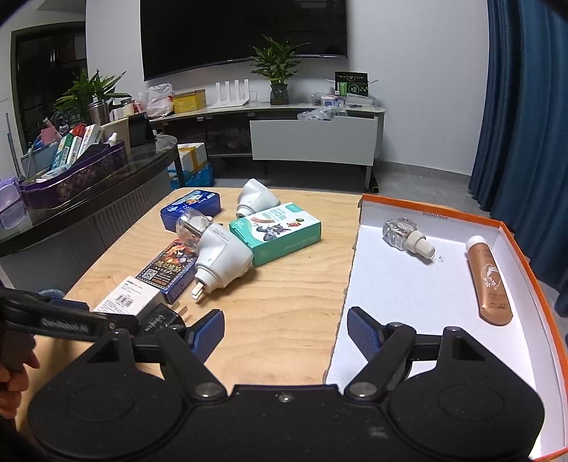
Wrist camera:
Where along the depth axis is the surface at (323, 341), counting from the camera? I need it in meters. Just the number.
0.227
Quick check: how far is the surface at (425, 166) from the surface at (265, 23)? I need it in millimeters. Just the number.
1368
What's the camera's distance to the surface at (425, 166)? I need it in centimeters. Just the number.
154.3
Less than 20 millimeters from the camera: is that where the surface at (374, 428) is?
no
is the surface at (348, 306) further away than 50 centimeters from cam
no
